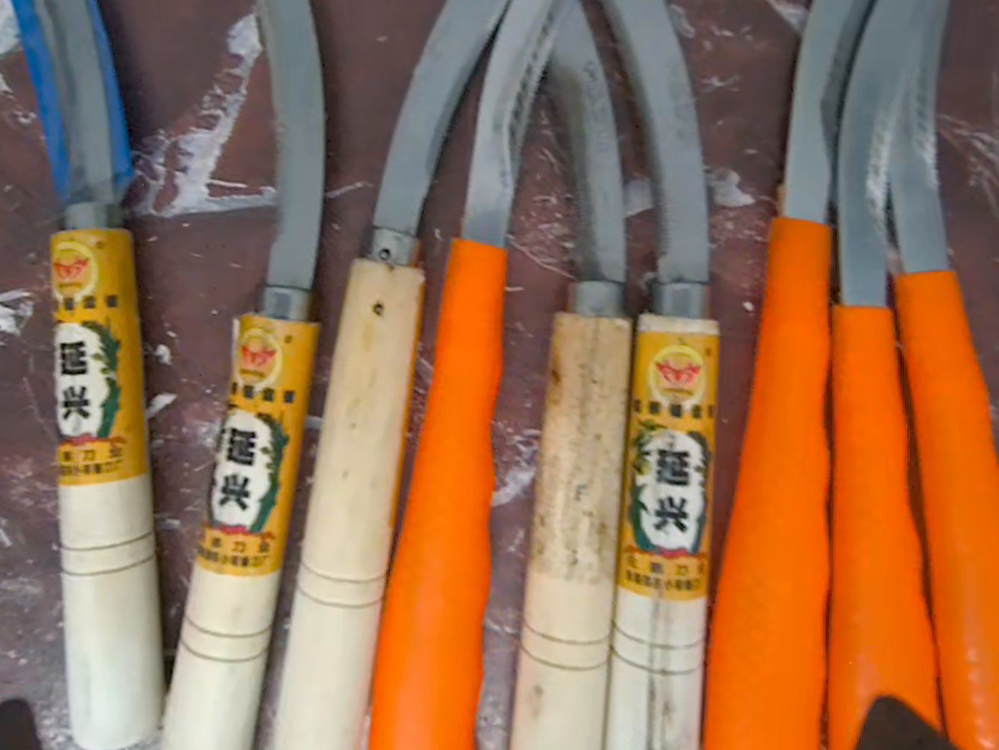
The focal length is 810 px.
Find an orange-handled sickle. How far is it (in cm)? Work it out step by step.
Pixel: (884, 637)
Edge pixels: (830, 610), (927, 606)
Apparent size = sqrt((927 - 830)^2 + (610 - 606)^2) = 97 px
Actual size ≈ 2.4 cm
Distance from the camera = focal length * actual size / apparent size = 810 * 2.4 / 97 = 20.0 cm
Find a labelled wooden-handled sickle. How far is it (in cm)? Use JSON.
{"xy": [273, 341], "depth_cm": 21.5}
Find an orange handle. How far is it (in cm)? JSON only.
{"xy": [442, 572], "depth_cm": 21.6}
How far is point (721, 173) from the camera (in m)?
0.23
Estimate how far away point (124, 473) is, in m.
0.22
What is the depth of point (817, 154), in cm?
22.2
